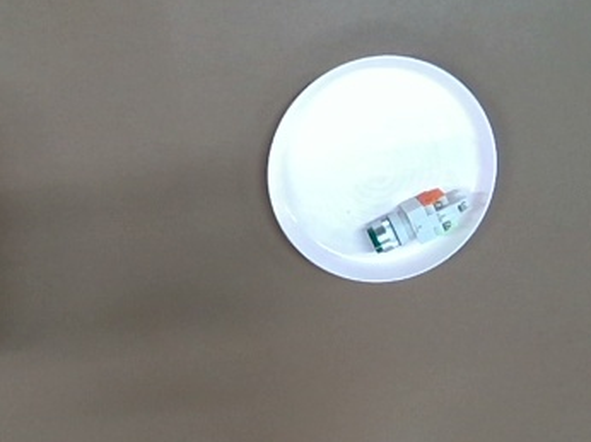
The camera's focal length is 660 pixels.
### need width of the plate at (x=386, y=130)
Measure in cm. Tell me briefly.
The real width of the plate at (x=386, y=130) is roughly 18.5 centimetres.

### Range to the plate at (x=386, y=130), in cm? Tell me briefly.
The plate at (x=386, y=130) sits 54.0 centimetres from the camera.

